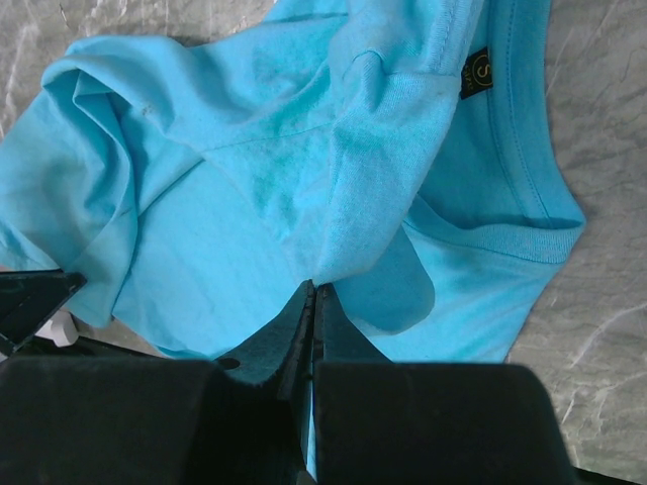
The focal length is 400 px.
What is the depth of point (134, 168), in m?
0.30
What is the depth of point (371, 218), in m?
0.13
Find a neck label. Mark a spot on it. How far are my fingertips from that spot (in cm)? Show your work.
Where the fingertips would meet: at (317, 290), depth ≈ 14.9 cm
Neck label: at (478, 73), depth ≈ 17.8 cm
Ahead = object depth - fingertip depth = 17.8 - 14.9 = 2.9 cm
Right of the fingertips ≈ 7.1 cm
Down from the fingertips ≈ -9.4 cm
Straight-line distance = sqrt(ahead^2 + right^2 + down^2) = sqrt(2.9^2 + 7.1^2 + (-9.4)^2) = 12.1 cm
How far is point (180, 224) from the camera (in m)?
0.31
